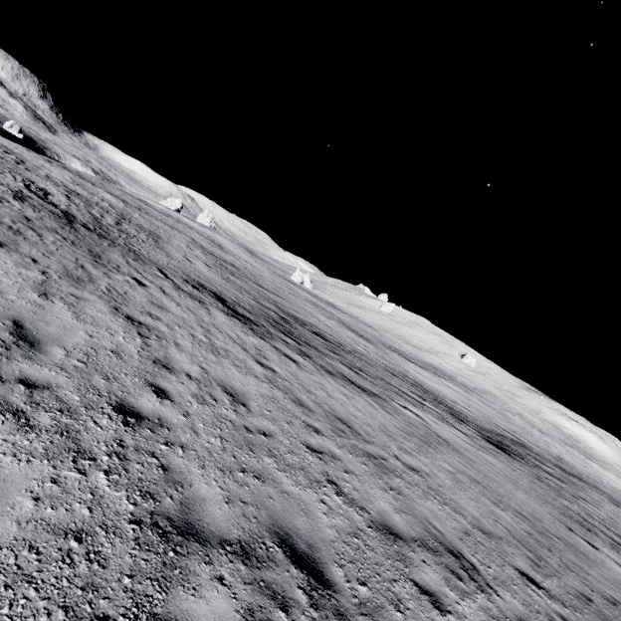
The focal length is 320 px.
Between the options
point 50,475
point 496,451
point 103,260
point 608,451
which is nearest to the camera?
point 50,475

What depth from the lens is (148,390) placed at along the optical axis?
6.04 meters

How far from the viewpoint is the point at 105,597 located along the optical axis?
9.28 feet

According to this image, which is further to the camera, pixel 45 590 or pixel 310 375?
pixel 310 375

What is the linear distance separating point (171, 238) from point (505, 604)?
31.7 metres

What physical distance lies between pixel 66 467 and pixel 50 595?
1417 mm

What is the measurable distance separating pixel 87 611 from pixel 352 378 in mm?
14685

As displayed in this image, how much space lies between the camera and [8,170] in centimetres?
1719

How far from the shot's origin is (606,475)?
44.4m

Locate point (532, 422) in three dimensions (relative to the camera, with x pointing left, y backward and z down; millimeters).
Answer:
(-37086, -52941, 18785)

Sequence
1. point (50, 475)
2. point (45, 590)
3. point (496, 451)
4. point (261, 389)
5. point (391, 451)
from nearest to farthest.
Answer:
point (45, 590), point (50, 475), point (261, 389), point (391, 451), point (496, 451)

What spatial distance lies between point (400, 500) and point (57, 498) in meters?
6.73

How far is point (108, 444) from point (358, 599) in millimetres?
3990

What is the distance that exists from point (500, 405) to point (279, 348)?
5178 cm

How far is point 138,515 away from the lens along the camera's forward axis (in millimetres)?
3691

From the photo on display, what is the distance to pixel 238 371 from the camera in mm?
9264

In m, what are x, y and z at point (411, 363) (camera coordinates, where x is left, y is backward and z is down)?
(-13.76, -43.27, 7.35)

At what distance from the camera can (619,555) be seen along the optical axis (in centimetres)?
1304

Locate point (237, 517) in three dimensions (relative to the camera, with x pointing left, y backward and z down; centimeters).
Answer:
(102, -441, 290)

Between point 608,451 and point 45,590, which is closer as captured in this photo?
point 45,590

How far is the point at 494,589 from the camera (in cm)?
613

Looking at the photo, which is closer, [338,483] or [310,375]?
[338,483]

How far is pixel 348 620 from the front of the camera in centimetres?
390
